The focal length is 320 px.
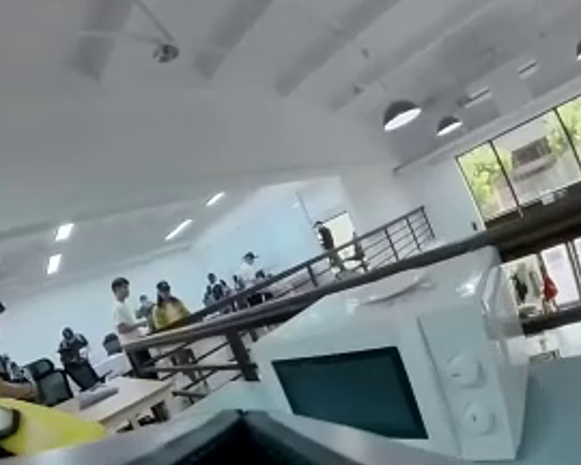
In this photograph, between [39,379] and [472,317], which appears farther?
[39,379]

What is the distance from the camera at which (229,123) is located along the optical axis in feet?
13.018

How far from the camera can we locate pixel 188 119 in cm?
354.3

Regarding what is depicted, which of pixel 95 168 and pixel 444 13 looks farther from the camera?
pixel 444 13

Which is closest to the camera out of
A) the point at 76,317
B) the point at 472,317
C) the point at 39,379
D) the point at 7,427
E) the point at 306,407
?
the point at 7,427

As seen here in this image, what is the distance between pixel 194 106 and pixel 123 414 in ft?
11.020

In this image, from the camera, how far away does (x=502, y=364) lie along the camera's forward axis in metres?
0.379

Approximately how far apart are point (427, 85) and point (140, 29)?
5.551 metres

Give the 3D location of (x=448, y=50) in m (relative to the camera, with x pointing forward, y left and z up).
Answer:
(5.157, -2.841, 3.194)

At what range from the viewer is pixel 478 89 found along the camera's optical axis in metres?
5.567

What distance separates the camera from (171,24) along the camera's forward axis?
2825 mm

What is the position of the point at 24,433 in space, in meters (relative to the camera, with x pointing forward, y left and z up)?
(0.187, 0.214, -0.167)

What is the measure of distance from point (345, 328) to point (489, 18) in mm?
6255

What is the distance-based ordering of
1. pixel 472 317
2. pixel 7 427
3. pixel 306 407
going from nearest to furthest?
1. pixel 7 427
2. pixel 472 317
3. pixel 306 407

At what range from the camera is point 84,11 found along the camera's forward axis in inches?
82.35

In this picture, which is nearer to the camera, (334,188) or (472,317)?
(472,317)

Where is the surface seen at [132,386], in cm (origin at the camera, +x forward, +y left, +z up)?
(183.7, 101.6, -101.0)

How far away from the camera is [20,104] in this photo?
87.73 inches

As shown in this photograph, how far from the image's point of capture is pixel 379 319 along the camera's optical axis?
45.4 cm

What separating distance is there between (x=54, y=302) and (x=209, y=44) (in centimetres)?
508.6

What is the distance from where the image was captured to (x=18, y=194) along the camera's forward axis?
2.088m

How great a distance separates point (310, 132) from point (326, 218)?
1.531 meters

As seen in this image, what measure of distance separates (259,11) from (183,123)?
4.850ft
